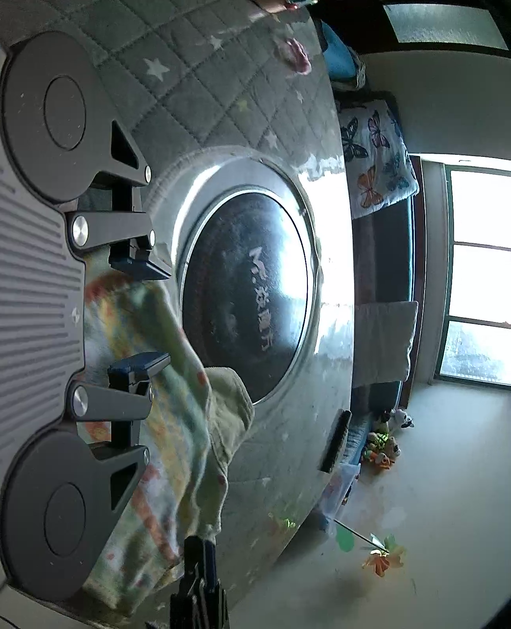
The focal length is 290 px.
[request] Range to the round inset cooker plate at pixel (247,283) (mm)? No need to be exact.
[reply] 287 mm.
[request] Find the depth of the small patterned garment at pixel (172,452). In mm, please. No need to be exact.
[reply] 191 mm.
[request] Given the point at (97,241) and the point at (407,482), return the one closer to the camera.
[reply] The point at (97,241).
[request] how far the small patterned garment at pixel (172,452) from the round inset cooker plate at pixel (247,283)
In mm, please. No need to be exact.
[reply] 172 mm.
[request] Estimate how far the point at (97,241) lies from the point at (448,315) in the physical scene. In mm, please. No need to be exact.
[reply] 2940 mm.
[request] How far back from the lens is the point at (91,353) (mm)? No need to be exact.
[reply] 145 mm.
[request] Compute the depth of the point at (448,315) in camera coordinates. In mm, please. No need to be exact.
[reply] 2191 mm.
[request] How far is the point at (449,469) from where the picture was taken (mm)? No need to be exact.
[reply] 1474 mm.
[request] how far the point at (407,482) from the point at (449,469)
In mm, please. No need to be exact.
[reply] 372 mm.
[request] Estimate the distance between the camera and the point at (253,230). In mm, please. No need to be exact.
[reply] 282 mm.
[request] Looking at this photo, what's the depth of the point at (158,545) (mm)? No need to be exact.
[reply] 195 mm.
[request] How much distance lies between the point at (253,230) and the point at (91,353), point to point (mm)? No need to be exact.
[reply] 199 mm.
